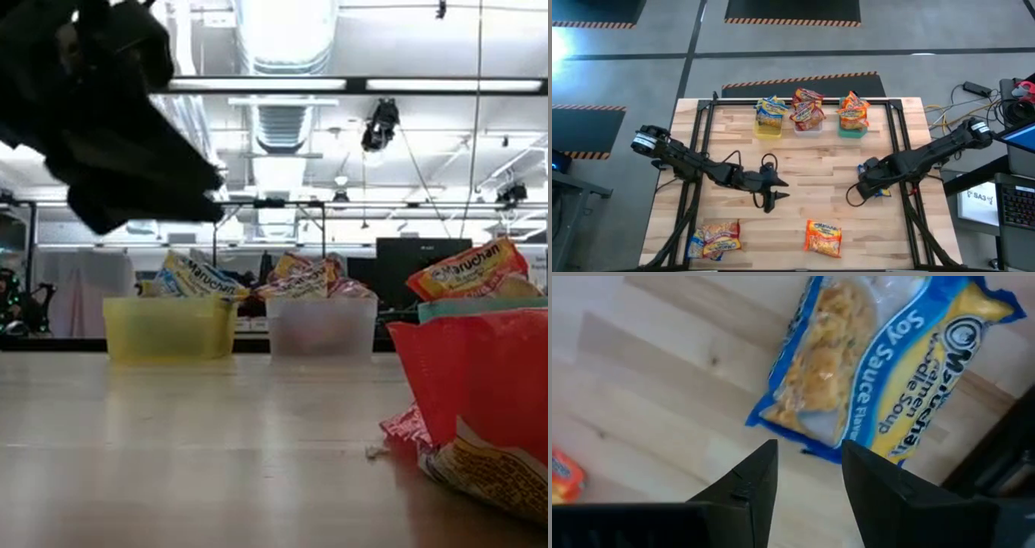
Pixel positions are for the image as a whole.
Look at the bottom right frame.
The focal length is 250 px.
How far is the blue soy sauce packet near <884, 367> in front of your fingers, counting only the gripper's forward direction? Use cm. Format: JSON
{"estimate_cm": 3.9}
Which vertical way does the arm shift, in its camera's picture, to aim straight at the blue soy sauce packet near <884, 367>? Format: JSON
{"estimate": "up"}
Where is the blue soy sauce packet near <884, 367> left-right relative to the gripper fingers, and how far? Use cm. Format: JSON Positive means left.
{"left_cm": -4.0}
